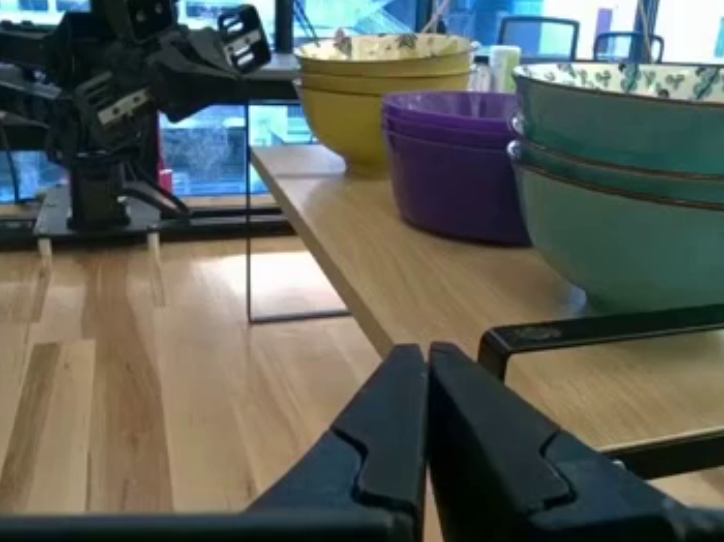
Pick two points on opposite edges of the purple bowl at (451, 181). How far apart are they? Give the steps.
True span ≈ 4.6 cm
Edges: (449, 237), (463, 147)
Span in pixels = √((463 − 449)² + (237 − 147)²) = 91 px
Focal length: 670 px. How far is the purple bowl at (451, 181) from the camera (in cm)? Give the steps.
Distance from the camera = focal length × true span ÷ span in pixels = 670 × 4.6 ÷ 91 = 33.9 cm
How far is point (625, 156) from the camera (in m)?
0.198
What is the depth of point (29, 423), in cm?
41.3
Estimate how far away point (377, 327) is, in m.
0.237
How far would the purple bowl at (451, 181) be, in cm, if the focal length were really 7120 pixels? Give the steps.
Distance from the camera = focal length × true span ÷ span in pixels = 7120 × 4.6 ÷ 91 = 359.9 cm
